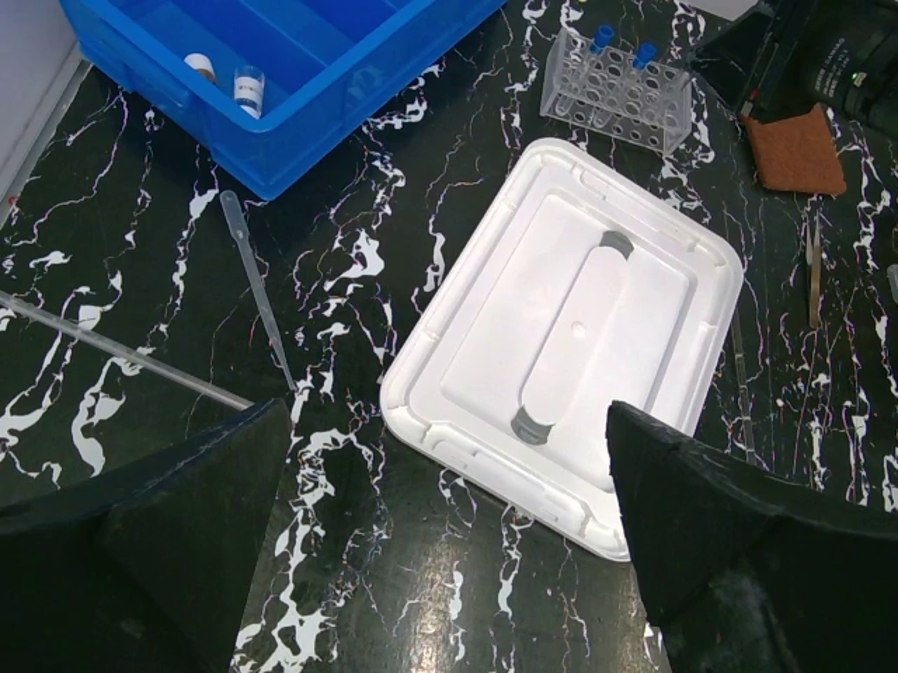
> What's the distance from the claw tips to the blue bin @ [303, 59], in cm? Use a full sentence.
Right now, the blue bin @ [303, 59] is 34.6 centimeters from the gripper tips.
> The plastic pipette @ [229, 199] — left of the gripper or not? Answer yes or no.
Yes
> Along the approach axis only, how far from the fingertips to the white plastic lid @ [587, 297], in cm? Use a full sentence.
Along the tool axis, the white plastic lid @ [587, 297] sits beyond the tool tip by 23.1 centimeters.
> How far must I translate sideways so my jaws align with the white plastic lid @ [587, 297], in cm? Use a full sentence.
The left-right offset of the white plastic lid @ [587, 297] with respect to the end effector is 11.0 centimeters to the right.
